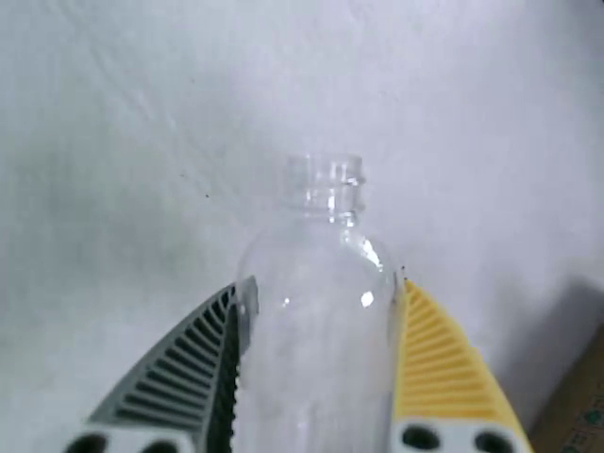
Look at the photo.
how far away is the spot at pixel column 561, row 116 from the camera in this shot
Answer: Around 0.245m
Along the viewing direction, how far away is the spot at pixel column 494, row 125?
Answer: Around 0.227m
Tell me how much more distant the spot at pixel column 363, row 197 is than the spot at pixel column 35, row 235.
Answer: Around 0.045m
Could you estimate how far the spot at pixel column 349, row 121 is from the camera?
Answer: Around 0.197m
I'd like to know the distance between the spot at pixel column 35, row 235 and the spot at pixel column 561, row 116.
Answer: Around 0.267m
